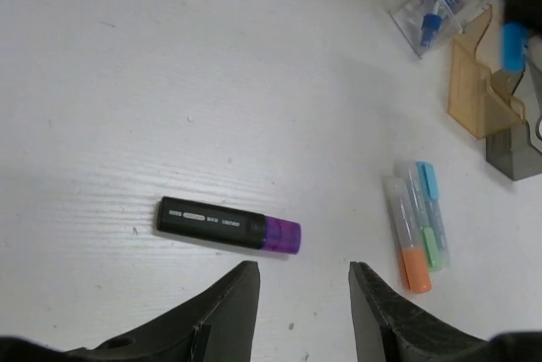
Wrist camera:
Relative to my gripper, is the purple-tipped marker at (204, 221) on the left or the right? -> Going by the photo, left.
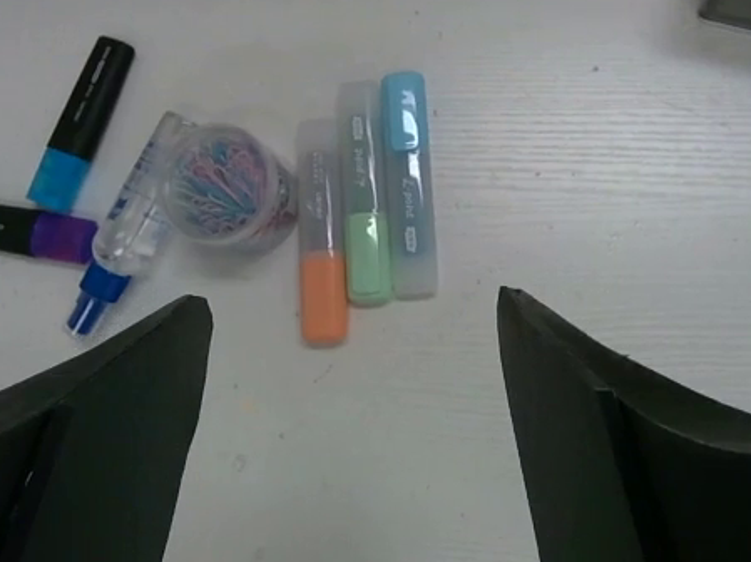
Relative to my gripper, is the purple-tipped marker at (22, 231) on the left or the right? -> Going by the photo, left.
